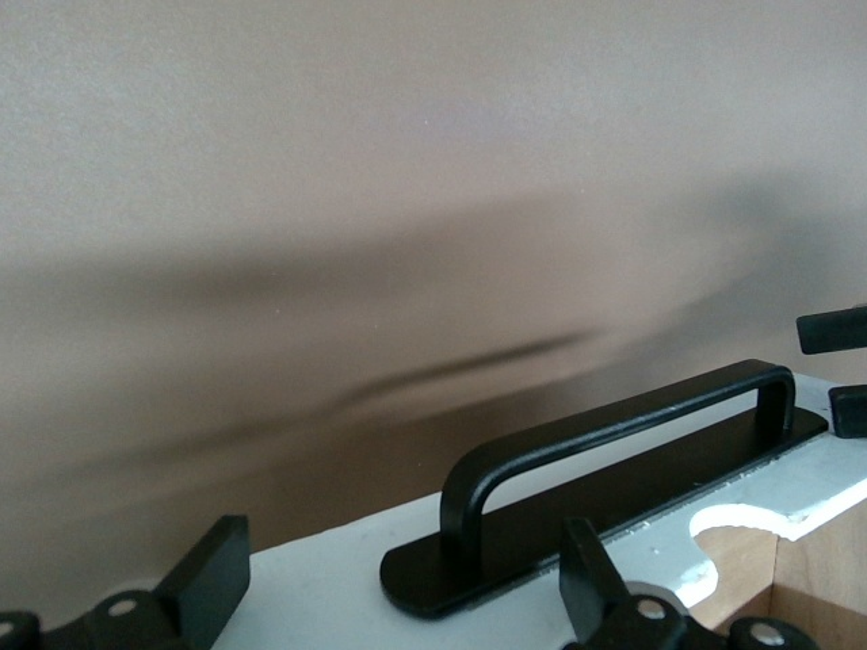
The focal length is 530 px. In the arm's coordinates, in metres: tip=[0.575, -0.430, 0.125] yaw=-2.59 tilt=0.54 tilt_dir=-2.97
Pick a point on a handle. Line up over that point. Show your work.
Handle: pixel (610, 434)
Where the gripper would land: (404, 529)
Offset right in the image: about 0.065 m
Offset up in the image: about 0.025 m
Image right, in the arm's axes = (cos(yaw), sin(yaw)) = (cos(-2.59), sin(-2.59)) = (-0.852, -0.524)
Image up, in the arm's axes = (-sin(yaw), cos(yaw)) = (0.524, -0.852)
Move = offset right * image right + offset up * image up = 0.065 * (-0.852, -0.524) + 0.025 * (0.524, -0.852) = (-0.042, -0.055) m
New position = tip + move = (0.575, -0.430) + (-0.042, -0.055) = (0.533, -0.485) m
Distance to move = sqrt((-0.042)^2 + (-0.055)^2) = 0.069 m
Lined up already (within 0.02 m)? 0.069 >= 0.02, so no
